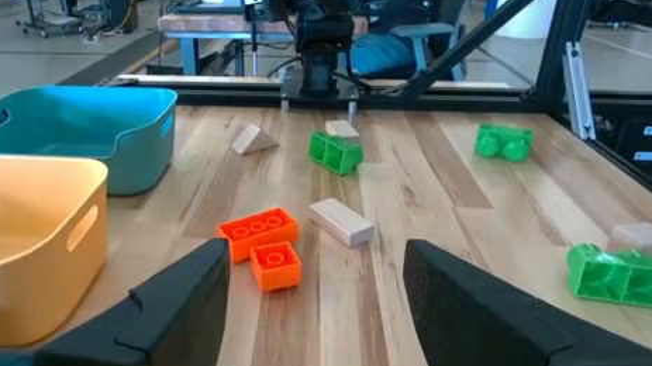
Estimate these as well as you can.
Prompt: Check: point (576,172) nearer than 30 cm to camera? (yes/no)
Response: No

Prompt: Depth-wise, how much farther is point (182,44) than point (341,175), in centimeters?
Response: 121.5

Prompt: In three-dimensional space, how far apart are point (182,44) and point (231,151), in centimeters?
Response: 134.6

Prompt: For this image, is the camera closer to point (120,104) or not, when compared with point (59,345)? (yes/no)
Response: No

